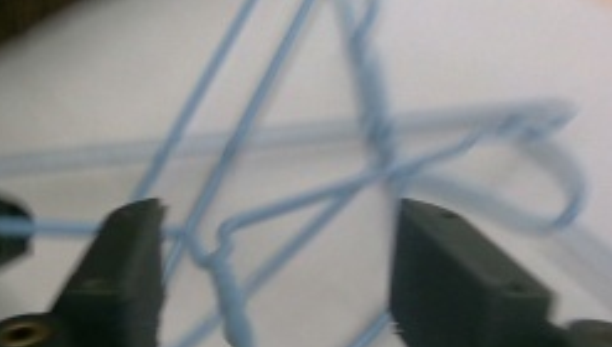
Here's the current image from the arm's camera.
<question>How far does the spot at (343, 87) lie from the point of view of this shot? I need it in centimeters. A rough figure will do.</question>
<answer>~30 cm.</answer>
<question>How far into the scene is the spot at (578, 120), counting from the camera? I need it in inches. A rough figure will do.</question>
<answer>~12 in.</answer>
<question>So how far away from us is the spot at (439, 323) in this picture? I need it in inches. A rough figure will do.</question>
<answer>~3 in.</answer>
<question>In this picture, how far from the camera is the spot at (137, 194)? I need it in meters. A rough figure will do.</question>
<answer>~0.25 m.</answer>
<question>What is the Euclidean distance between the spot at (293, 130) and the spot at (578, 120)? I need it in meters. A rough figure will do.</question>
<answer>~0.15 m.</answer>
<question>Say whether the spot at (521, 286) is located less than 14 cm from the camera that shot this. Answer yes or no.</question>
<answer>Yes.</answer>
